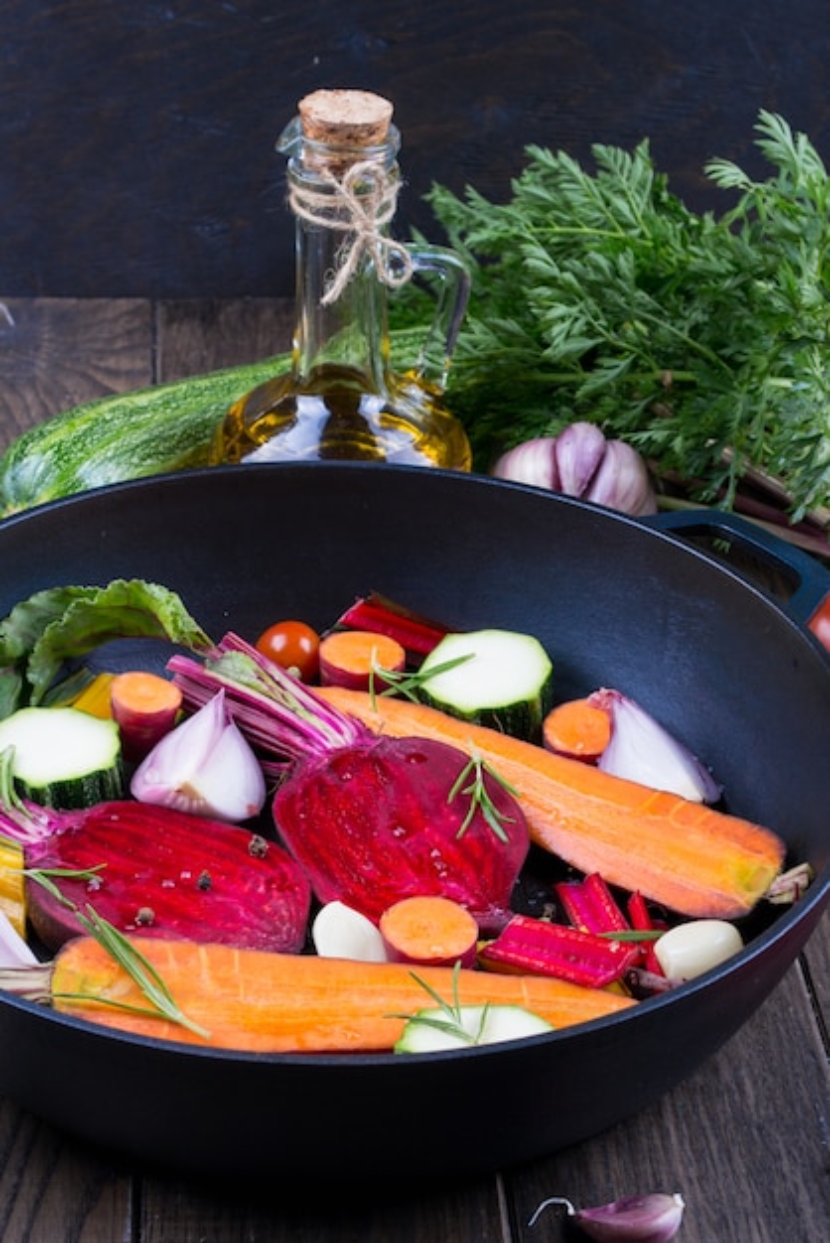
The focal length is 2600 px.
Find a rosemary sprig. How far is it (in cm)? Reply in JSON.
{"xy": [120, 956], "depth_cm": 69.4}
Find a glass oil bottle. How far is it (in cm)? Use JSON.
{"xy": [354, 310], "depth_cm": 89.6}
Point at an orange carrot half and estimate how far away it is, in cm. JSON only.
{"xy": [294, 997], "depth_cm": 69.5}
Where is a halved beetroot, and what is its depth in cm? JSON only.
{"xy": [165, 876], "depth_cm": 75.3}
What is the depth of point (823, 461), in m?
0.88
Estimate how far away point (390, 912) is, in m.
0.73
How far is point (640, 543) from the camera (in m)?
0.85
